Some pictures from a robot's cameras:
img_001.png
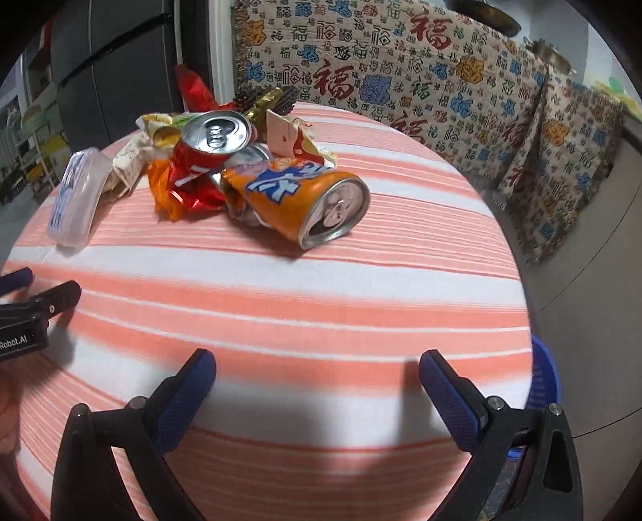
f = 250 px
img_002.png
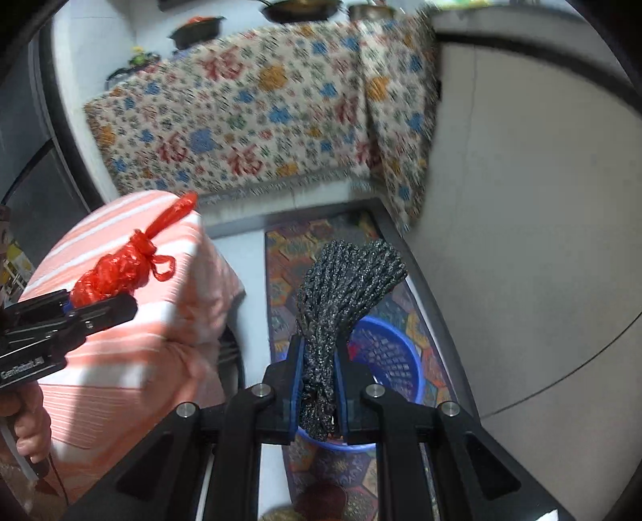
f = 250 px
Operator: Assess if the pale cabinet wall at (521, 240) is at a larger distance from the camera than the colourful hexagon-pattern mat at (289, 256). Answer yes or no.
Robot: No
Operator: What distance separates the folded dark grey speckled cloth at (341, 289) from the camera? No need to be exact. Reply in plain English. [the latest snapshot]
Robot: The folded dark grey speckled cloth at (341, 289) has a depth from the camera of 12 cm.
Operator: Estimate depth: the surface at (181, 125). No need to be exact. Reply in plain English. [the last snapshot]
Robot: Along the camera's viewing axis, the surface at (181, 125) is 60 cm out.
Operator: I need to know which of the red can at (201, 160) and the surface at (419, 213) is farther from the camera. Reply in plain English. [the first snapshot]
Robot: Of the pair the red can at (201, 160) and the surface at (419, 213), the one farther out is the surface at (419, 213).
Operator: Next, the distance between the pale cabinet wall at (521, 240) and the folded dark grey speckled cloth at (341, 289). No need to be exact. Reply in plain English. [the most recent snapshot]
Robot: The distance from the pale cabinet wall at (521, 240) to the folded dark grey speckled cloth at (341, 289) is 37 cm.
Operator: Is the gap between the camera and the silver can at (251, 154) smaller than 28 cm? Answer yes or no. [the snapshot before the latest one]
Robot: Yes
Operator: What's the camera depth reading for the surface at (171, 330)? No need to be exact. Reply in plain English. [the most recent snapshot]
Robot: The scene depth at the surface at (171, 330) is 24 cm.
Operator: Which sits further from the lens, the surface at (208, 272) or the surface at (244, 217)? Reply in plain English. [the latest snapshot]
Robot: Depth comparison of the surface at (244, 217) and the surface at (208, 272): the farther is the surface at (244, 217).
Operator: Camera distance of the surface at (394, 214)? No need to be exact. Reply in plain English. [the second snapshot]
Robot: Along the camera's viewing axis, the surface at (394, 214) is 73 cm out.
